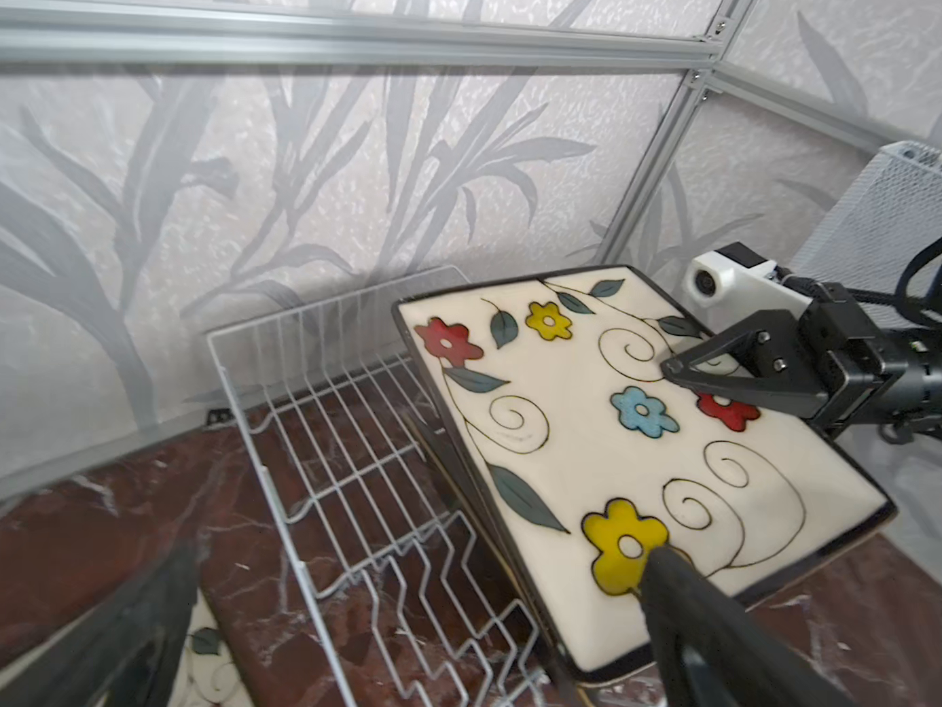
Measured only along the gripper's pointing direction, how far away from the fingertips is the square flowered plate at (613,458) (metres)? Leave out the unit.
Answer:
0.125
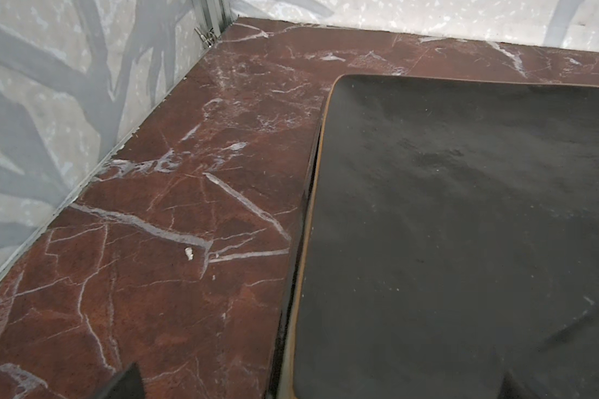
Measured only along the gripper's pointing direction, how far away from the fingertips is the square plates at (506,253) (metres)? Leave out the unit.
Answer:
0.070
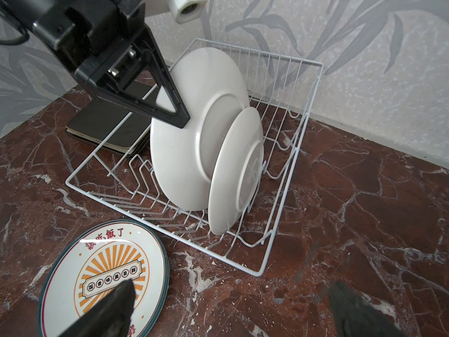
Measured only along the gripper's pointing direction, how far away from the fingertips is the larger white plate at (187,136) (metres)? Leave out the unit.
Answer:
0.149
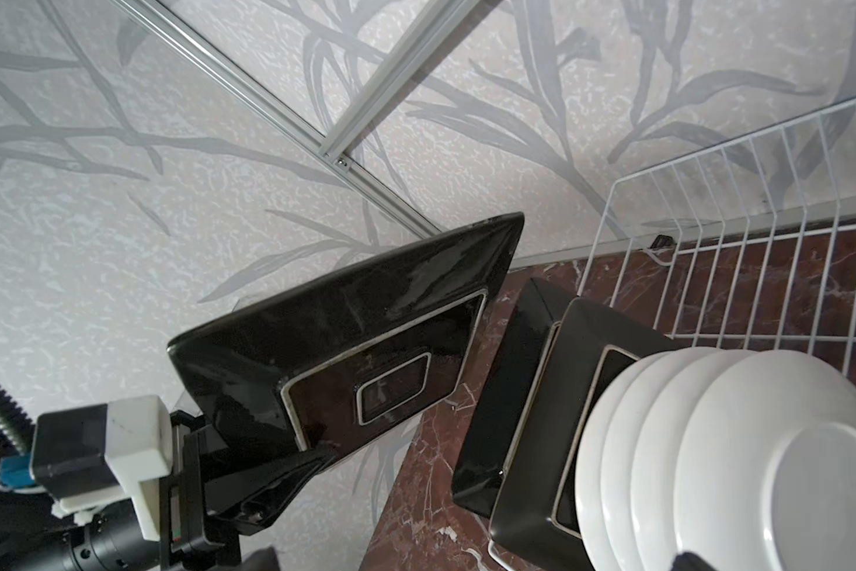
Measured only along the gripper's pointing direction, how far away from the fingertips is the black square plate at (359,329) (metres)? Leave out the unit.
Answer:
0.135
